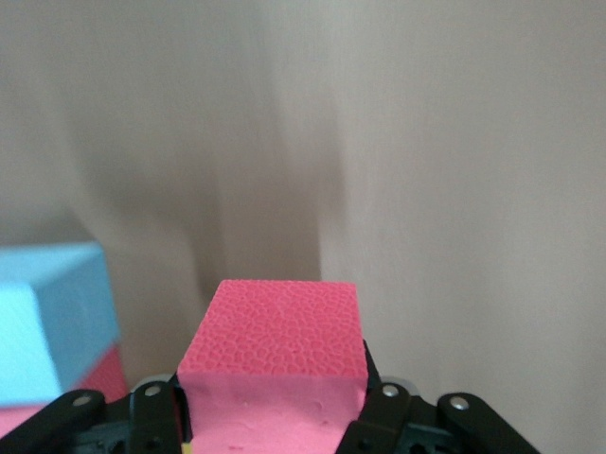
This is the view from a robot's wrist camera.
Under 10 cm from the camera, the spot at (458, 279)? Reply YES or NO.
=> NO
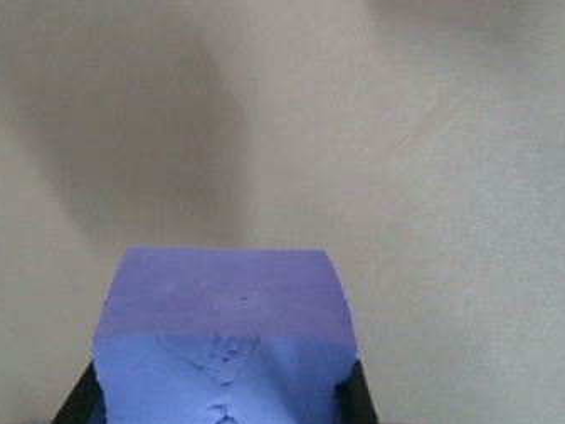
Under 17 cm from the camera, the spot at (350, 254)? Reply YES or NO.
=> NO
